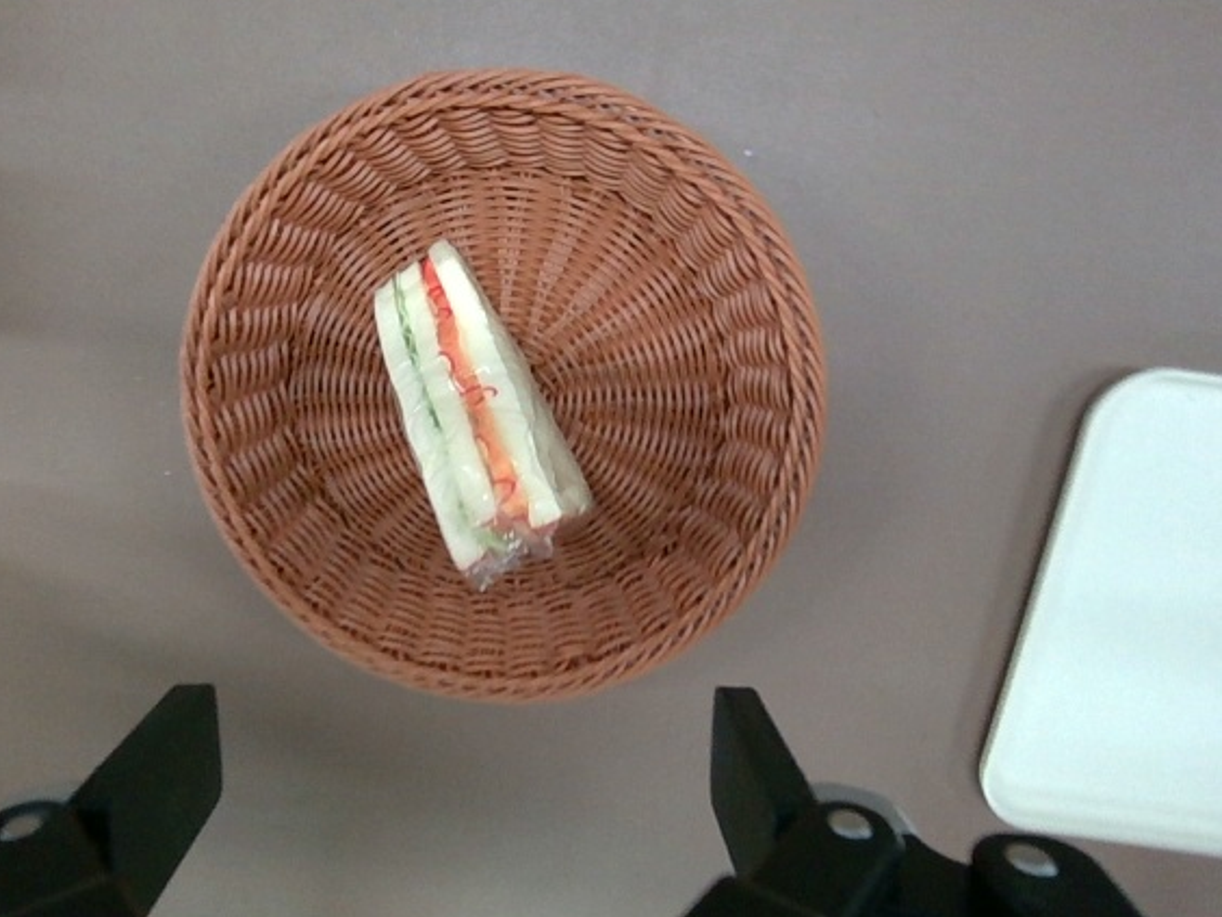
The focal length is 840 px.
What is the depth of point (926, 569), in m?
0.448
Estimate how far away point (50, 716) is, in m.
0.494
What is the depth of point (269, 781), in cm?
49.9
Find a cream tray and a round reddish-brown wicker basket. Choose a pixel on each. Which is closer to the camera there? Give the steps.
Cream tray: at (1136, 616), depth ~ 44.8 cm
Round reddish-brown wicker basket: at (681, 289), depth ~ 40.4 cm
Compare the depths: 40.4 < 44.8
Closer: round reddish-brown wicker basket
